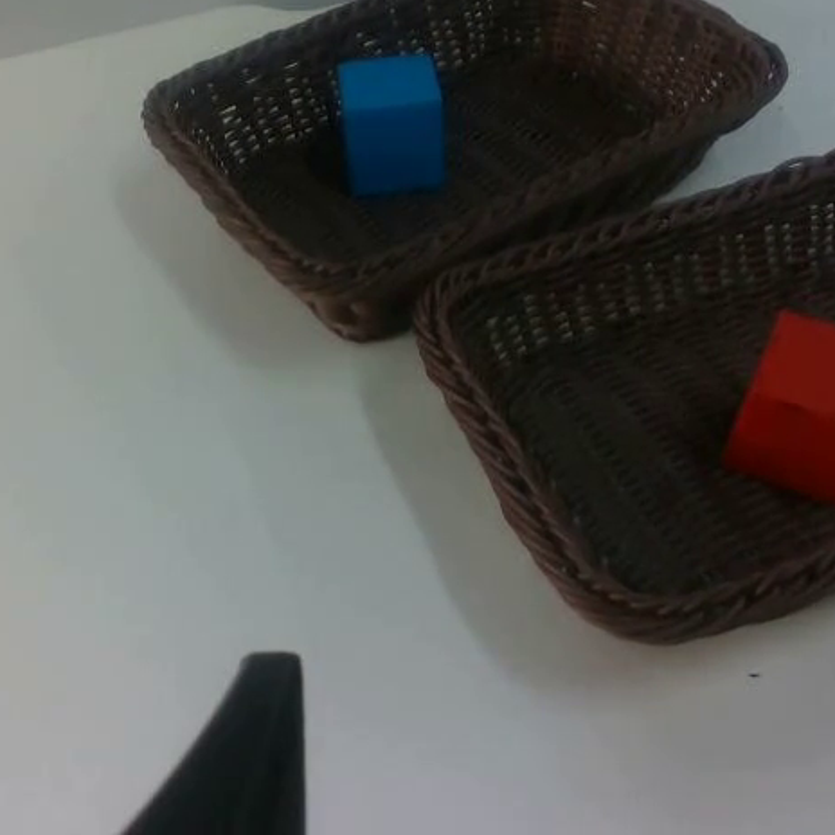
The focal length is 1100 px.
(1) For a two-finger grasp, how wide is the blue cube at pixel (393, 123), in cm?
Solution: 5.1 cm.
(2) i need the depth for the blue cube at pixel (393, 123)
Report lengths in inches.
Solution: 21.6 in.
